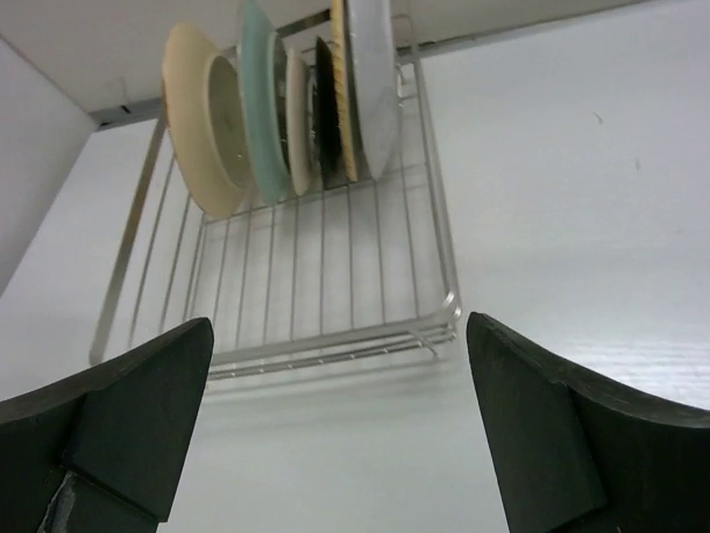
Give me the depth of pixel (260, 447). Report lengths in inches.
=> 15.8 inches
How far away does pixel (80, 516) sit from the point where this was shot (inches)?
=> 3.1 inches
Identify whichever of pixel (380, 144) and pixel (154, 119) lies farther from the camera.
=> Pixel (154, 119)
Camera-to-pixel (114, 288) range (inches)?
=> 16.9 inches
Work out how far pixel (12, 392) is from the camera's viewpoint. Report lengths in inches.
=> 21.7 inches
